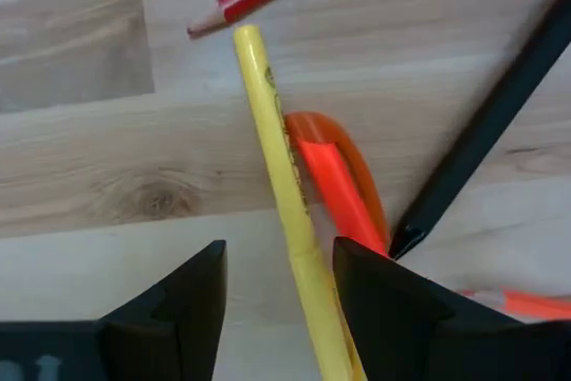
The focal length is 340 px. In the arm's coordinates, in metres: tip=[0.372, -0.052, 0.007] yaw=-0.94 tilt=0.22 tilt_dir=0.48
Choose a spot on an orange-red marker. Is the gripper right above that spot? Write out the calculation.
Orange-red marker: pixel (333, 184)
Going straight down, the gripper lands at: (274, 243)
Gap right in the image ~ 0.018 m
Gap up in the image ~ 0.021 m
Image right, in the arm's axes = (cos(yaw), sin(yaw)) = (cos(-0.94), sin(-0.94)) = (0.590, -0.808)
Image up, in the arm's axes = (-sin(yaw), cos(yaw)) = (0.808, 0.590)
Move = gap right * image right + gap up * image up = 0.018 * (0.590, -0.808) + 0.021 * (0.808, 0.590) = (0.028, -0.002) m
Target = tip + move = (0.372, -0.052) + (0.028, -0.002) = (0.400, -0.054) m
Length of the move = sqrt(0.028**2 + (-0.002)**2) = 0.028 m
Lined up (within 0.02 m)? 0.028 >= 0.02, so no
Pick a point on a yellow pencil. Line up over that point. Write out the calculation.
Yellow pencil: pixel (284, 191)
Going straight down, the gripper lands at: (274, 243)
Gap right in the image ~ 0.003 m
Gap up in the image ~ 0.019 m
Image right, in the arm's axes = (cos(yaw), sin(yaw)) = (cos(-0.94), sin(-0.94)) = (0.590, -0.808)
Image up, in the arm's axes = (-sin(yaw), cos(yaw)) = (0.808, 0.590)
Move = gap right * image right + gap up * image up = 0.003 * (0.590, -0.808) + 0.019 * (0.808, 0.590) = (0.017, 0.009) m
Target = tip + move = (0.372, -0.052) + (0.017, 0.009) = (0.389, -0.043) m
Length of the move = sqrt(0.017**2 + 0.009**2) = 0.019 m
Lined up already (within 0.02 m)? 0.019 < 0.02, so yes
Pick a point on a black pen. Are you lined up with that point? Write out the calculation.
Black pen: pixel (481, 143)
Going straight down, the gripper lands at: (274, 243)
Gap right in the image ~ 0.068 m
Gap up in the image ~ 0.034 m
Image right, in the arm's axes = (cos(yaw), sin(yaw)) = (cos(-0.94), sin(-0.94)) = (0.590, -0.808)
Image up, in the arm's axes = (-sin(yaw), cos(yaw)) = (0.808, 0.590)
Move = gap right * image right + gap up * image up = 0.068 * (0.590, -0.808) + 0.034 * (0.808, 0.590) = (0.068, -0.035) m
Target = tip + move = (0.372, -0.052) + (0.068, -0.035) = (0.440, -0.087) m
Length of the move = sqrt(0.068**2 + (-0.035)**2) = 0.076 m
Lined up (within 0.02 m)? 0.076 >= 0.02, so no
